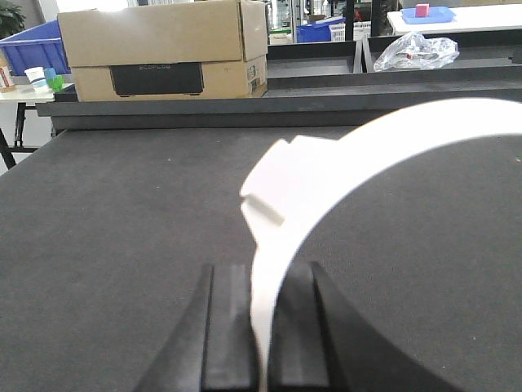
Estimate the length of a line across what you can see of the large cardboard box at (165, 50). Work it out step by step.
True span ~ 52.3 cm
Edge pixels: (66, 54), (267, 47)
Span in pixels = sqrt((267 - 66)**2 + (54 - 47)**2) = 201 px
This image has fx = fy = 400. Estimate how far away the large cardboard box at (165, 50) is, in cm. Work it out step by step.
Depth = focal length * true span / span in pixels = 400 * 52.3 / 201 = 104.1 cm
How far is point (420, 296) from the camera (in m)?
0.50
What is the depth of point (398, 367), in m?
0.07
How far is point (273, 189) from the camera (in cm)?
10.3
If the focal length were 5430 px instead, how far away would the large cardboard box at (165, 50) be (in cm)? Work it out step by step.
Depth = focal length * true span / span in pixels = 5430 * 52.3 / 201 = 1412.9 cm
